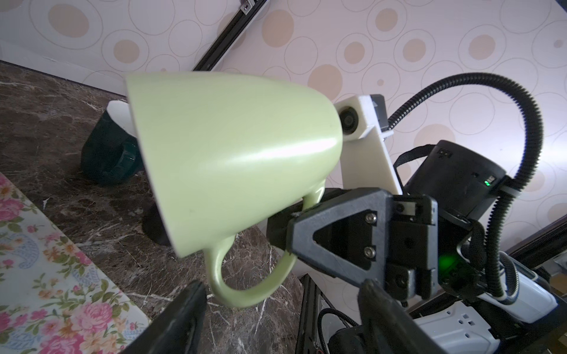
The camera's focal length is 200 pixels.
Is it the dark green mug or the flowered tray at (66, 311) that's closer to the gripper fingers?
The flowered tray — that one's closer.

